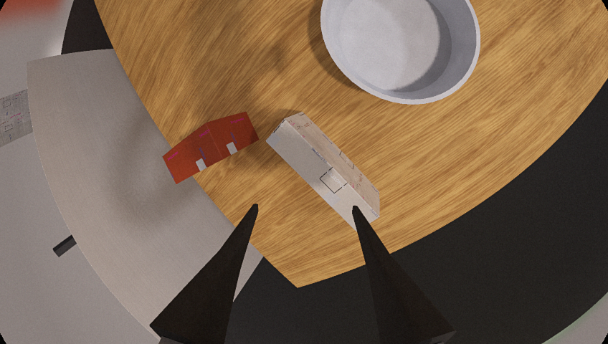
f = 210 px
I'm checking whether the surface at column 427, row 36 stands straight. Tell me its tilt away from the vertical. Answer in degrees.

90

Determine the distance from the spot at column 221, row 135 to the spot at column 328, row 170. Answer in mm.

115

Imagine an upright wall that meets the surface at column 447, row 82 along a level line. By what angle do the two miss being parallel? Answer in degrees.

5

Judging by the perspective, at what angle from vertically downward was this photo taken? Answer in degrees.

29

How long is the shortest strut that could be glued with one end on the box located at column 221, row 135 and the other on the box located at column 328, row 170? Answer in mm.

41

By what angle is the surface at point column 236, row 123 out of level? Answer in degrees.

90

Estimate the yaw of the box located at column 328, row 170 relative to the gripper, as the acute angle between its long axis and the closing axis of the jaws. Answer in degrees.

42

